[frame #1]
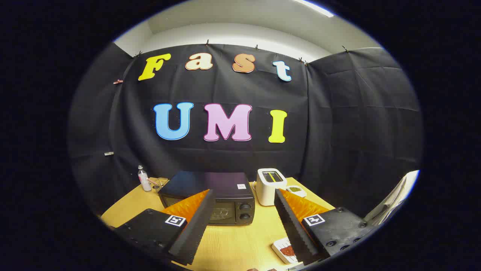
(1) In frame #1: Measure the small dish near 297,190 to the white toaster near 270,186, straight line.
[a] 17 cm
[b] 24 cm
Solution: b
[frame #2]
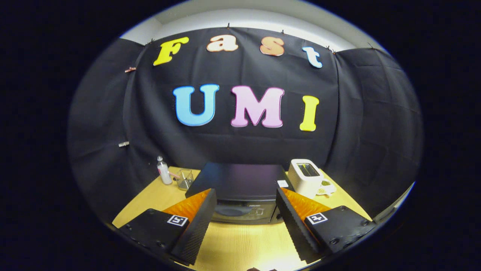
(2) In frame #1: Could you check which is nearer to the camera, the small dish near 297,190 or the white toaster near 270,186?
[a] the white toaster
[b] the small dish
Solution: a
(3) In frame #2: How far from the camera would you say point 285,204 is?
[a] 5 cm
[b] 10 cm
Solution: b
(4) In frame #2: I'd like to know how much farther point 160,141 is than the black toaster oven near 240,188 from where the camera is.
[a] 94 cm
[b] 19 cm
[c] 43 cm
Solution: c
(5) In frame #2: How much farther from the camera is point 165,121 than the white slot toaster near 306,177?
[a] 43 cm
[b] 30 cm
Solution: b
